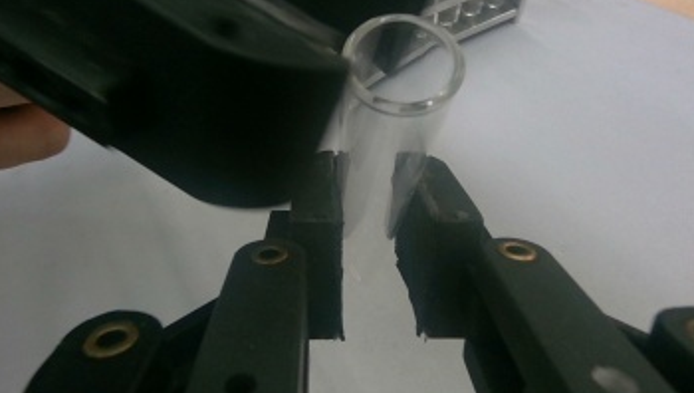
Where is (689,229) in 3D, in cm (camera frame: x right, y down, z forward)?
(17.0, 1.6, 21.7)

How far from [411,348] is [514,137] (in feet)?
0.475

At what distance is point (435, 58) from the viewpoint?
0.068m

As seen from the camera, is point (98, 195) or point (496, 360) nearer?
point (496, 360)

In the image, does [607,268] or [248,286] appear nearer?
[248,286]

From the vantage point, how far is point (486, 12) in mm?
319

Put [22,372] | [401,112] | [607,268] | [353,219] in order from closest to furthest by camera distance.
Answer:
[401,112] → [353,219] → [22,372] → [607,268]

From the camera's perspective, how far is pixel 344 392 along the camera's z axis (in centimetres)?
17.2

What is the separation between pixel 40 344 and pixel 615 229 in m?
0.275

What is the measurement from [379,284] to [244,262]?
0.137 metres

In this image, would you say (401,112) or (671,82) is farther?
(671,82)

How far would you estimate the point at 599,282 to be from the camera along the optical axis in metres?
0.200

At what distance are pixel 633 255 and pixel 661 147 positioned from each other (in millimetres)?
84

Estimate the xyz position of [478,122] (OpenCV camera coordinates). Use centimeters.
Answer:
(8.1, -4.6, 26.8)

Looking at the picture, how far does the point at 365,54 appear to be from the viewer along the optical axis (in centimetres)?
6.8

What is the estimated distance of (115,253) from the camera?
0.701 ft

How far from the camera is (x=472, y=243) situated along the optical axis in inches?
3.09

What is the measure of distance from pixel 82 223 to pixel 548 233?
242 millimetres

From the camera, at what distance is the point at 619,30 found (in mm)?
328

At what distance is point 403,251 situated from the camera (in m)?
0.094

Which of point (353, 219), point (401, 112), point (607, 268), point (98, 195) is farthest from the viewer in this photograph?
point (98, 195)

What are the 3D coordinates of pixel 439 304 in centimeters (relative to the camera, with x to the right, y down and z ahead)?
(1.7, 2.1, 8.3)
